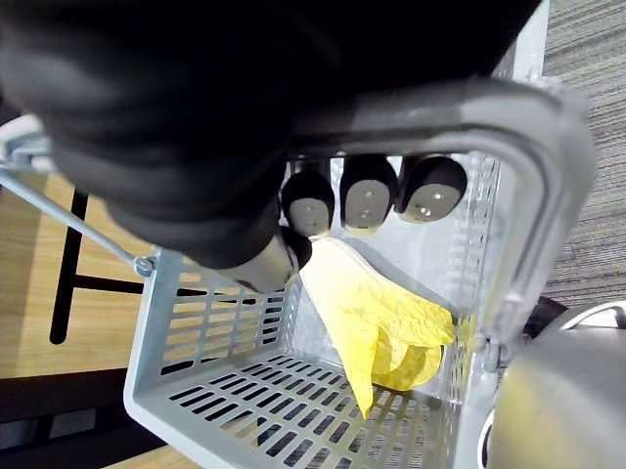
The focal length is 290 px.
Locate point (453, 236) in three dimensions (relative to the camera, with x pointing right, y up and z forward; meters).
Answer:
(0.152, 0.010, 0.304)

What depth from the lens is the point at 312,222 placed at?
103 mm

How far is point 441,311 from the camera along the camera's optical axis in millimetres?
304

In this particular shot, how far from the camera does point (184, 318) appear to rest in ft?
0.981

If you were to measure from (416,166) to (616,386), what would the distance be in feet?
0.434

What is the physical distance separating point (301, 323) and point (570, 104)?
0.361 m

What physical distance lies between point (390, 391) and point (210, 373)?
0.627 ft

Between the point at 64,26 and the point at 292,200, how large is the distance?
0.066 m

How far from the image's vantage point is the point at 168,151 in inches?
1.91

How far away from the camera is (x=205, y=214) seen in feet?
0.197

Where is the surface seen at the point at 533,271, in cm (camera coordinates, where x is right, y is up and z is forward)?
(5.6, -0.6, 7.3)

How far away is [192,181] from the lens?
53mm

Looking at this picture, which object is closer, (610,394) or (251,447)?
(610,394)

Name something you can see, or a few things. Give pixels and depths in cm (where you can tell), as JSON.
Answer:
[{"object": "basket", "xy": [245, 397], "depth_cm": 28.1}, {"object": "yellow vegetable", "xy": [381, 314]}]

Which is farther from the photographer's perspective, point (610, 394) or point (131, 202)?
point (610, 394)

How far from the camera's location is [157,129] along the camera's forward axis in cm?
4.6

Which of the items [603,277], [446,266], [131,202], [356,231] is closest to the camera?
[131,202]

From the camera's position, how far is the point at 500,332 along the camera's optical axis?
3.82 inches
